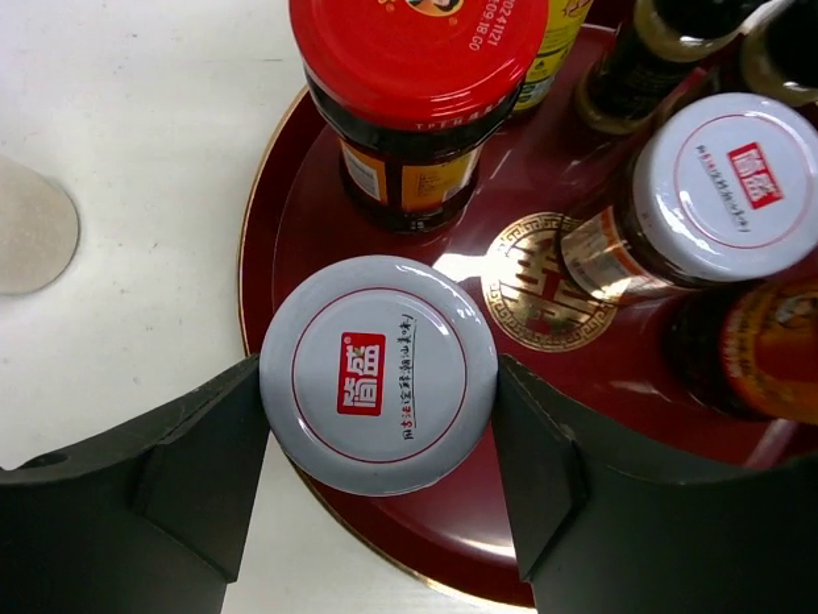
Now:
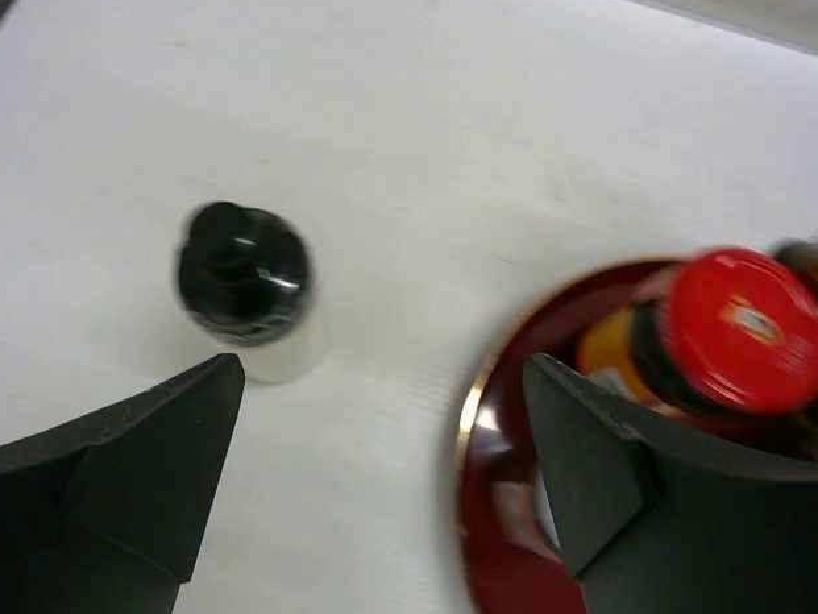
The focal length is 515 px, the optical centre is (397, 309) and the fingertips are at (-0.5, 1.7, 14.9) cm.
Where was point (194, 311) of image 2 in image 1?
out of view
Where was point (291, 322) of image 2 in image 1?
out of view
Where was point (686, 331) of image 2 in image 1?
[329, 36]
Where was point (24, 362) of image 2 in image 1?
out of view
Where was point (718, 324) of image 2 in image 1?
[379, 13]
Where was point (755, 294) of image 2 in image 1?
out of view
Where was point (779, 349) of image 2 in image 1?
[473, 19]
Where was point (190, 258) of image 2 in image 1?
out of view
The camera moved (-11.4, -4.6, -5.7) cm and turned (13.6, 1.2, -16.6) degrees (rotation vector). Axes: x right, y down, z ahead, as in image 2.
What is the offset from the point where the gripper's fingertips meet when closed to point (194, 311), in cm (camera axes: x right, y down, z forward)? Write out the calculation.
In image 1: out of view, so can't triangulate
Estimated depth ≈ 20.6 cm
Right of the camera = (x - centre x) * depth / focal length = (194 - 397) * 20.6 / 515 = -8.1 cm
Down from the camera = (y - centre y) * depth / focal length = (311 - 309) * 20.6 / 515 = 0.1 cm
From the fingertips = (right, down, depth) - fingertips = (-8.1, 0.1, 20.6) - (-0.5, 1.7, 14.9) = (-7.6, -1.6, 5.7) cm
Between the fingers? no
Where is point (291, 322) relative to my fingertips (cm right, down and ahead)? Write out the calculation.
In image 1: out of view, so can't triangulate
Estimated depth ≈ 23.5 cm
Right of the camera = (x - centre x) * depth / focal length = (291 - 397) * 23.5 / 515 = -4.8 cm
Down from the camera = (y - centre y) * depth / focal length = (322 - 309) * 23.5 / 515 = 0.6 cm
From the fingertips = (right, down, depth) - fingertips = (-4.8, 0.6, 23.5) - (-0.5, 1.7, 14.9) = (-4.3, -1.1, 8.6) cm
Between the fingers? no
